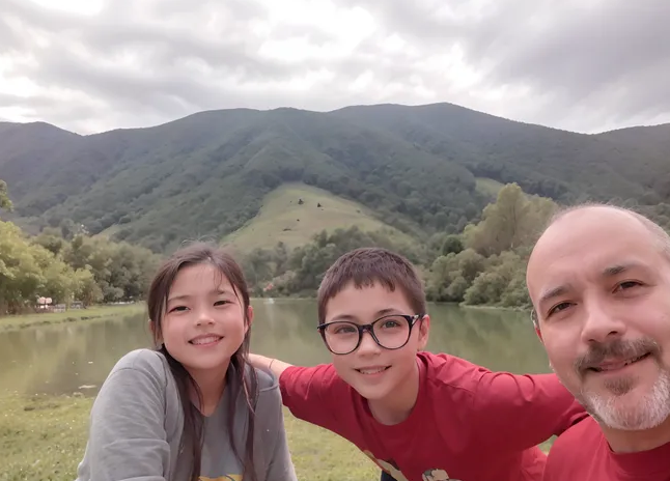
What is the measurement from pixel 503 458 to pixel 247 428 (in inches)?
44.4

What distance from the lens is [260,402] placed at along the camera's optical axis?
6.89ft

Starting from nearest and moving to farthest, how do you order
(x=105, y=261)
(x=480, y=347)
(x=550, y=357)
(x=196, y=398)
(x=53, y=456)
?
(x=550, y=357)
(x=196, y=398)
(x=53, y=456)
(x=480, y=347)
(x=105, y=261)

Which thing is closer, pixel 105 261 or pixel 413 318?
pixel 413 318

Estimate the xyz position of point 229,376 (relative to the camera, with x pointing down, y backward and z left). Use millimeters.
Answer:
(609, -2153, 469)

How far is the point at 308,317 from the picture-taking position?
31025 mm

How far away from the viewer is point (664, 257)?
55.4 inches

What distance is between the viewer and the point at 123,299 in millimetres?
47919

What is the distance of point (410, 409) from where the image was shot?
7.43ft

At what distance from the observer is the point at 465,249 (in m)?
50.3

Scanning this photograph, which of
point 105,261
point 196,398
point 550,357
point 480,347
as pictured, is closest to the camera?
point 550,357

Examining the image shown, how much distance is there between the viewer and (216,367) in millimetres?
2081

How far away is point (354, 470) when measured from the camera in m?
5.59

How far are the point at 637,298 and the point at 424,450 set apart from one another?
1.22 m

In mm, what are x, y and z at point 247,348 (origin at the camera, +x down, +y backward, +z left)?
(531, -2365, 429)

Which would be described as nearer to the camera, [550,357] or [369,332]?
[550,357]

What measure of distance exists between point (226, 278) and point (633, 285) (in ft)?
5.05

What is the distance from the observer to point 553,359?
1.46 meters

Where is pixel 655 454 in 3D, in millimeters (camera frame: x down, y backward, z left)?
(583, -1321, -872)

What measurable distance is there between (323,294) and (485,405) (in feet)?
2.89

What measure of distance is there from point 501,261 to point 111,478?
147ft

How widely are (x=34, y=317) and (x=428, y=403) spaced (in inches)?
1223
